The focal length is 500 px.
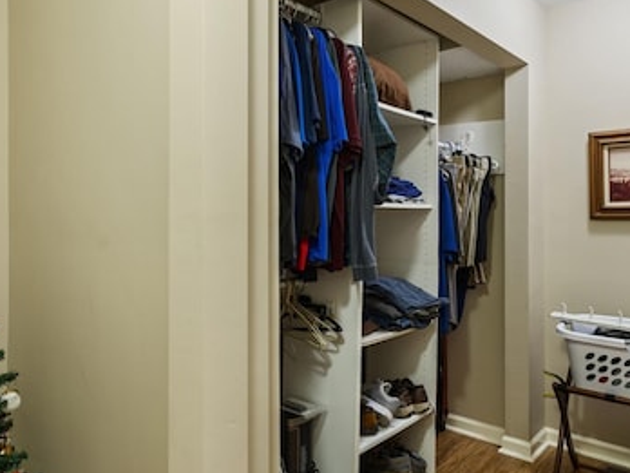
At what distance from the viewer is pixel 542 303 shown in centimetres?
288

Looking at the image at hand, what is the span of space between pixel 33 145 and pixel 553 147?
2.62 m

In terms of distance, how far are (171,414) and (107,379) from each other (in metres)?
0.33

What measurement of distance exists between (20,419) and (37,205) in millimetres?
787

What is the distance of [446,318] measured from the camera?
2.67 meters

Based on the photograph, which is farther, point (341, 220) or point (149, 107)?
point (341, 220)

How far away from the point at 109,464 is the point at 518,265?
219 cm

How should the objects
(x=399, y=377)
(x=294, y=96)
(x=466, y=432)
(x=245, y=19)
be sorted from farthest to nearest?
1. (x=466, y=432)
2. (x=399, y=377)
3. (x=294, y=96)
4. (x=245, y=19)

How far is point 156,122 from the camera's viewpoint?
3.87ft

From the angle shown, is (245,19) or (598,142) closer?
(245,19)

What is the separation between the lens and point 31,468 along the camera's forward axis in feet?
5.77

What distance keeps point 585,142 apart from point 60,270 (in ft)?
8.64

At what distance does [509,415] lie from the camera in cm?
280

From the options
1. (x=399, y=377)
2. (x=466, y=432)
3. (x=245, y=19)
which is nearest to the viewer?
(x=245, y=19)

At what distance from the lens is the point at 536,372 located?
9.22 ft

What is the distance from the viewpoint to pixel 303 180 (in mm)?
1641

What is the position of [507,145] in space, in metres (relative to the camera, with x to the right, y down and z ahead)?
(1.05, -0.51, 2.76)

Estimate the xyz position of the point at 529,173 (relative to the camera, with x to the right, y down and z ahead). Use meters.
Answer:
(1.15, -0.35, 2.71)

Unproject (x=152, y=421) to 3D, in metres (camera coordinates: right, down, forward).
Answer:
(-0.40, 0.45, 1.23)

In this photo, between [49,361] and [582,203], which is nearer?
[49,361]

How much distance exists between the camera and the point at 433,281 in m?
2.34

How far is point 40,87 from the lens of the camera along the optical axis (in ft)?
5.34

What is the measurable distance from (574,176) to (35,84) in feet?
8.73
